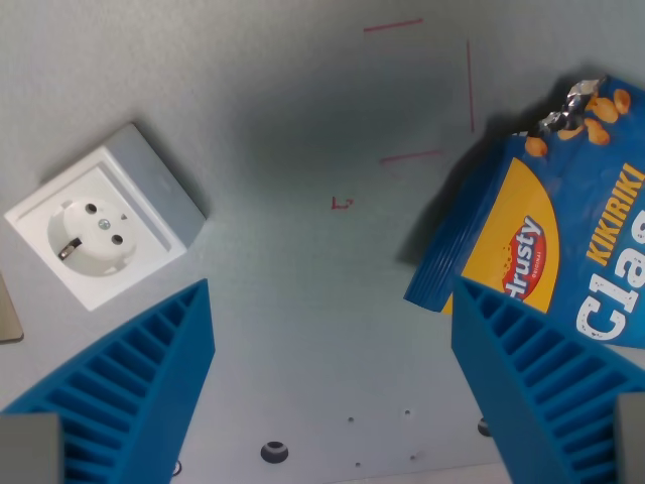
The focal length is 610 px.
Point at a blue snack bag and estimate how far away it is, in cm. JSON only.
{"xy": [542, 226], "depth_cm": 30.8}
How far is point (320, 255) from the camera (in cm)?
34.7
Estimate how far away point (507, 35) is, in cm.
30.0
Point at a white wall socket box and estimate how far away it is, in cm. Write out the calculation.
Position in the image: (115, 217)
Edge pixels: (49, 266), (171, 176)
Span in the image = √((171 − 49)² + (266 − 176)²) = 152 px
Real span ≈ 7.2 cm
Distance = focal length × real span ÷ span in the image = 610 × 7.2 ÷ 152 = 28.9 cm
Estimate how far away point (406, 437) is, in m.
0.401
